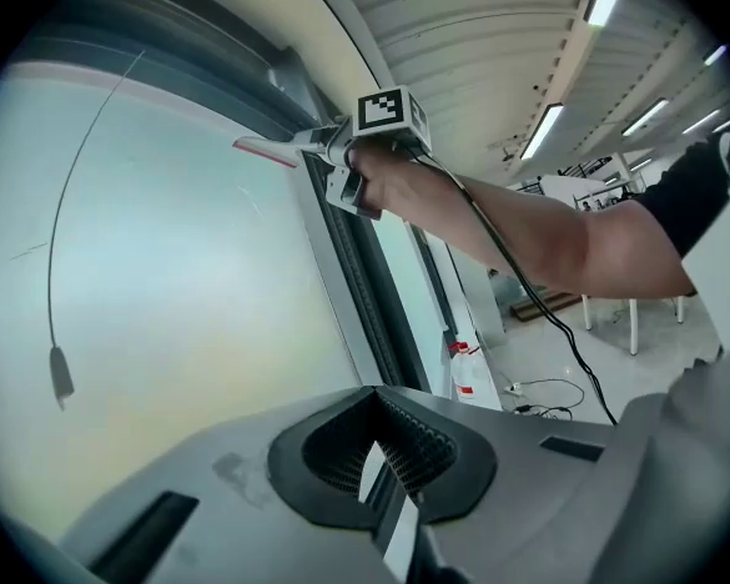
the surface at (383, 303) depth estimate = 40.5 cm
the surface at (414, 288) depth estimate = 129.4 cm
the surface at (238, 166) depth estimate = 28.2 cm
the surface at (412, 275) depth estimate = 137.9 cm
the surface at (328, 135) depth estimate = 20.6 cm
the surface at (214, 161) depth estimate = 23.3 cm
range to the surface at (358, 350) = 39.5 cm
3D distance between the surface at (328, 135) and the surface at (238, 166) = 20.6 cm
